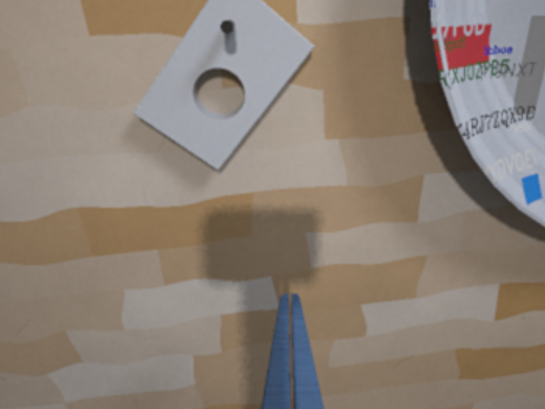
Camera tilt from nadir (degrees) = 27
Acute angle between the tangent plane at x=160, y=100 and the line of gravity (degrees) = 90
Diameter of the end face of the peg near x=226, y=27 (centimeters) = 0.4
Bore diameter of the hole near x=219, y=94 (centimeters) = 2.0
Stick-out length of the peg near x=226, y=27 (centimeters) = 1.7
